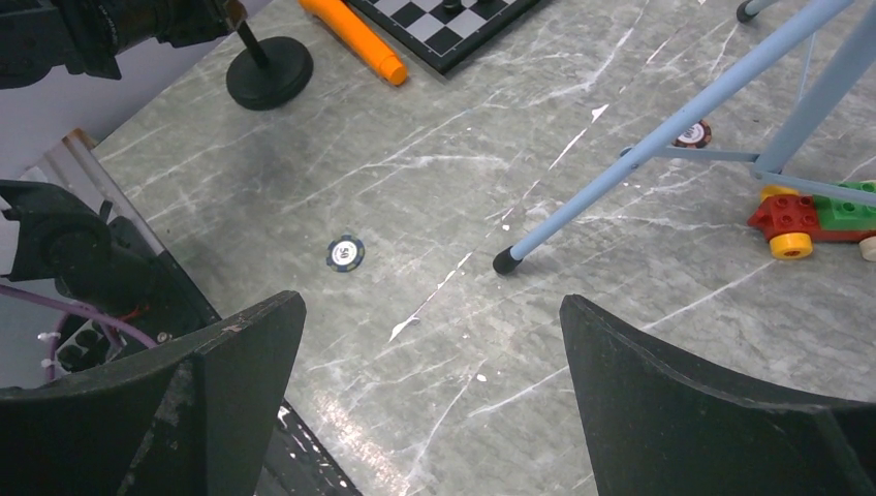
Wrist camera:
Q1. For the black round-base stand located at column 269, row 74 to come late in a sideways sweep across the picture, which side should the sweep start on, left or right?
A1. Right.

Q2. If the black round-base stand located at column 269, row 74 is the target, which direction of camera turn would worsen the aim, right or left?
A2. Right.

